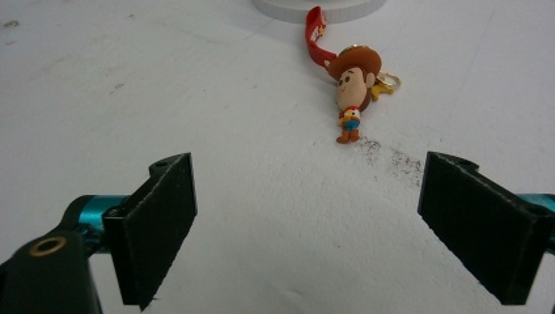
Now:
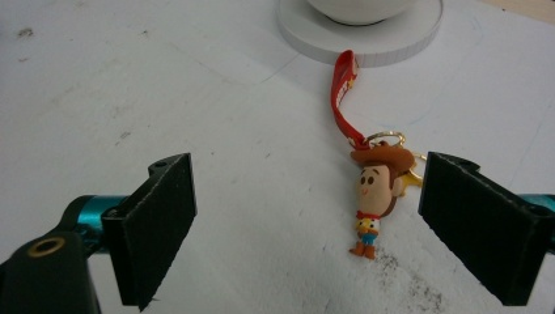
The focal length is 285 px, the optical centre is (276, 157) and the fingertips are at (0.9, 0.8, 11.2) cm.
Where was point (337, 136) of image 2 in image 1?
[315, 68]
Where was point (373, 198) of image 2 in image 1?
[351, 91]
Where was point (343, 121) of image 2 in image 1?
[318, 48]
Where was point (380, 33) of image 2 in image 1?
out of view
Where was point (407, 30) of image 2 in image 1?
out of view
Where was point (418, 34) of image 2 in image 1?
out of view
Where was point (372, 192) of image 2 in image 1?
[349, 87]
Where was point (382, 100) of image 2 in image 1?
[349, 41]
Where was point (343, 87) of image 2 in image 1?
[315, 31]
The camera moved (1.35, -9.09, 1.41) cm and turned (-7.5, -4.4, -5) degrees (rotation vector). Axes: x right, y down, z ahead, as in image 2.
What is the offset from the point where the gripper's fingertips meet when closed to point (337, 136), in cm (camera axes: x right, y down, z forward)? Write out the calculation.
Match in image 1: (315, 68)
Lens distortion: small
With the camera's turn undone = (315, 68) rotated by (7.5, 4.4, 5) degrees = (350, 28)
Disparity in y = 28 - 136 = -108 px
Pixels from centre = 28 - 157 = -129 px
Depth = (focal length * move down - pixels from centre * move ahead) / disparity = (285 * (-9.09) - (-129) * 1.41) / (-108) = (-2590.65 - (-181.89)) / (-108) = -2408.76 / (-108) = 22.3 cm
Right of the camera = (x - centre x) * depth / focal length = (337 - 276) * 22.3 / 285 = 4.8 cm
Down from the camera = (y - centre y) * depth / focal length = (136 - 157) * 22.3 / 285 = -1.6 cm
Offset = (right, down, depth) - fingertips = (4.8, -1.6, 22.3) - (0.9, 0.8, 11.2) = (3.9, -2.4, 11.1) cm
If I closed now, would that point be between the fingertips? no
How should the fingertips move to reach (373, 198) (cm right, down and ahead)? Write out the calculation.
Match in image 1: (351, 91)
Lens distortion: small
With the camera's turn undone = (351, 91) rotated by (7.5, 4.4, 5) degrees = (386, 56)
Disparity in y = 56 - 198 = -142 px
Pixels from centre = 56 - 157 = -101 px
Depth = (focal length * move down - pixels from centre * move ahead) / disparity = (285 * (-9.09) - (-101) * 1.41) / (-142) = (-2590.65 - (-142.41)) / (-142) = -2448.24 / (-142) = 17.2 cm
Right of the camera = (x - centre x) * depth / focal length = (373 - 276) * 17.2 / 285 = 5.9 cm
Down from the camera = (y - centre y) * depth / focal length = (198 - 157) * 17.2 / 285 = 2.5 cm
Offset = (right, down, depth) - fingertips = (5.9, 2.5, 17.2) - (0.9, 0.8, 11.2) = (5.0, 1.7, 6.0) cm
If I closed now, would that point be between the fingertips? no
